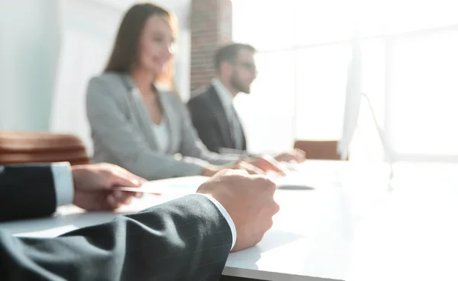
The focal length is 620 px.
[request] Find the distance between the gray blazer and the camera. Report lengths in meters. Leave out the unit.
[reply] 1.99
